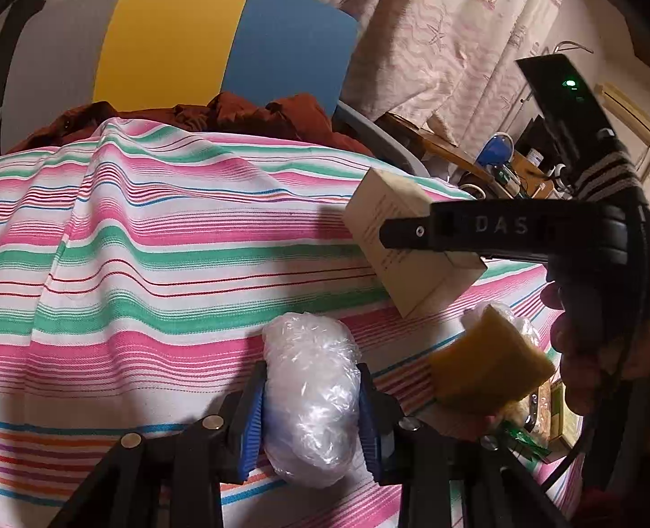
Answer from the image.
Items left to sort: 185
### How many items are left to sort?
There are 185 items left to sort.

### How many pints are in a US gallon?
There are 8 pints in a US gallon.

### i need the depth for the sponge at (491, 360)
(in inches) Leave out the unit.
4.8

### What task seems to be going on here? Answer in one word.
Grasping

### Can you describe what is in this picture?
A black gripper holds a bundle wrapped in clear plastic above a colorful striped cloth, with a cream box, a yellowish sponge-like block and another black device held by a hand nearby.

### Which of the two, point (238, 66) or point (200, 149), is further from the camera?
point (238, 66)

